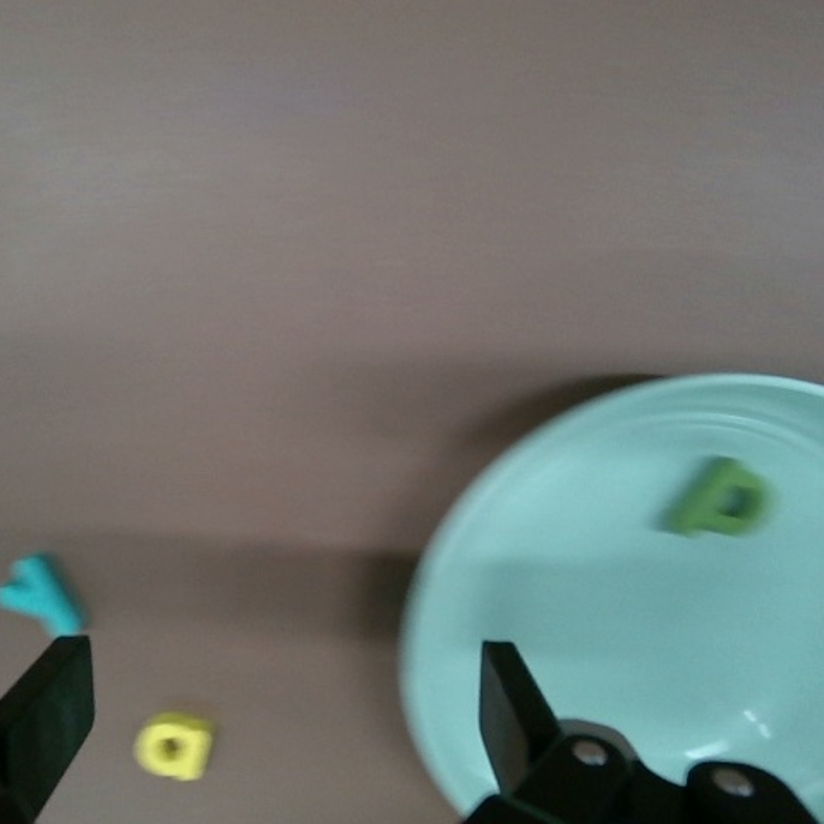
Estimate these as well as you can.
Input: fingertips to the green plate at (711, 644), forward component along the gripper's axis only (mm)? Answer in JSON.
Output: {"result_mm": 78}
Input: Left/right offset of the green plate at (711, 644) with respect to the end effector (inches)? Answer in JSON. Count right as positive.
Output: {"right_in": 6.0}
